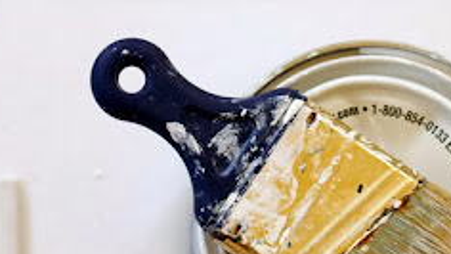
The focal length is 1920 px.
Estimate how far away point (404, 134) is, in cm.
58.8
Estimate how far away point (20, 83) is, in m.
0.617
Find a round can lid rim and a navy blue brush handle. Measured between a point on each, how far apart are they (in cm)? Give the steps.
Round can lid rim: pixel (205, 241), depth ≈ 57.2 cm
Navy blue brush handle: pixel (192, 121), depth ≈ 56.0 cm
Gap in the image plane ≈ 3.8 cm
Depth gap = 57.2 - 56.0 = 1.2 cm
Straight-line distance = √(gap in the image plane² + depth gap²) = √(3.8² + 1.2²) = 4.0 cm
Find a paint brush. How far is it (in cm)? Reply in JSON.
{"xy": [341, 220], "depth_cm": 54.7}
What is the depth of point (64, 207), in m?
0.612
